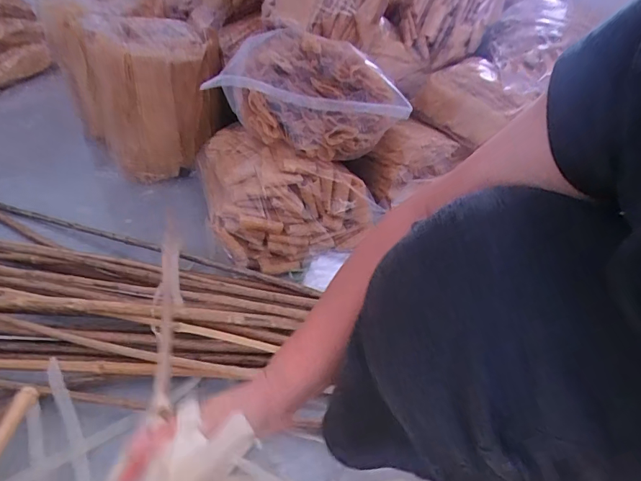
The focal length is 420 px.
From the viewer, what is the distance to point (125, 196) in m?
1.093

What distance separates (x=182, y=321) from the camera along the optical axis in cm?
67.3

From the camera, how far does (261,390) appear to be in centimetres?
35.3

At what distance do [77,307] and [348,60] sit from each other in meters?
0.651

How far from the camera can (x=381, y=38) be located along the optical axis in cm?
111.6

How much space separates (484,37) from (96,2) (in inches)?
41.05

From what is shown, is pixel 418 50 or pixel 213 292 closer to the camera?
pixel 213 292

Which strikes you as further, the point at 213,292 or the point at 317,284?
the point at 317,284

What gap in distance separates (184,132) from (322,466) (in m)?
0.906

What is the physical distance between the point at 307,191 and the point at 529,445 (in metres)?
0.645

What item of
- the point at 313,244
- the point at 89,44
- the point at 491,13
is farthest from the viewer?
the point at 491,13

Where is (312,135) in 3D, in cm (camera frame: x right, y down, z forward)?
(-1.5, -21.3, 84.5)

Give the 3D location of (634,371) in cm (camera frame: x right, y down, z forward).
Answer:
(14.7, 6.1, 19.5)

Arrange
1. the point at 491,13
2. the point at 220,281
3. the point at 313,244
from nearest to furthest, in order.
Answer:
the point at 220,281 → the point at 313,244 → the point at 491,13

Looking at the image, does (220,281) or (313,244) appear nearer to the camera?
(220,281)

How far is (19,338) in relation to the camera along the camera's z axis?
0.680 metres

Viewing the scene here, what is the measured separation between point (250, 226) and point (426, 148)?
42.9 cm

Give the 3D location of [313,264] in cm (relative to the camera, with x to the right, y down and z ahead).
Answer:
(-1.4, 4.9, 83.8)

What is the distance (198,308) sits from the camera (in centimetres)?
68.7

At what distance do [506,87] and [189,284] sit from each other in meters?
0.807

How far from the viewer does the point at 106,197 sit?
44.82 inches

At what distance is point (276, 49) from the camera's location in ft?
2.661

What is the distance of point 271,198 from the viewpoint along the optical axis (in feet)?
2.643
